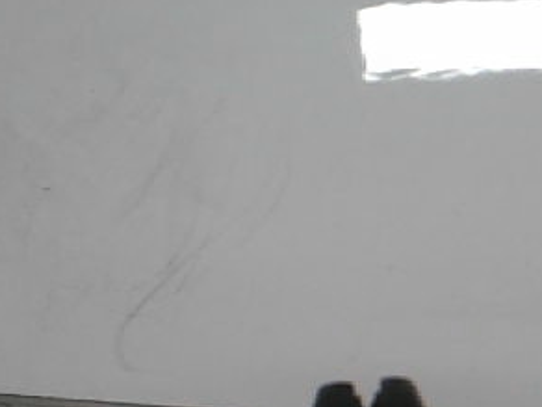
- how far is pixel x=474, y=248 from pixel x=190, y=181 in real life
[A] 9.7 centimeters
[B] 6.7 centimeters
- [A]
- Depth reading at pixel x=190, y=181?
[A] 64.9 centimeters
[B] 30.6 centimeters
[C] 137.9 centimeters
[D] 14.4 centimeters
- [B]
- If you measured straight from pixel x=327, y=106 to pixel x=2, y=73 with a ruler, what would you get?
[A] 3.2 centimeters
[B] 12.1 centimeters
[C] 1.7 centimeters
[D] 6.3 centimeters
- [B]
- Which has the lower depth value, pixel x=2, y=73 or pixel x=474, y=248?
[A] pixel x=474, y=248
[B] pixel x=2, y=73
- [A]
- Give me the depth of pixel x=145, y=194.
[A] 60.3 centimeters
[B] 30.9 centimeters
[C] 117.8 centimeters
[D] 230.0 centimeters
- [B]
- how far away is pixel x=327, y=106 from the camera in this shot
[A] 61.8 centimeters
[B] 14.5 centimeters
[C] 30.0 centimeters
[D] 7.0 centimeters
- [C]
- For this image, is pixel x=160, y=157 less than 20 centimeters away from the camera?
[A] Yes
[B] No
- [B]
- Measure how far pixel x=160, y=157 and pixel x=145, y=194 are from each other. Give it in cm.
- 1.4 centimeters
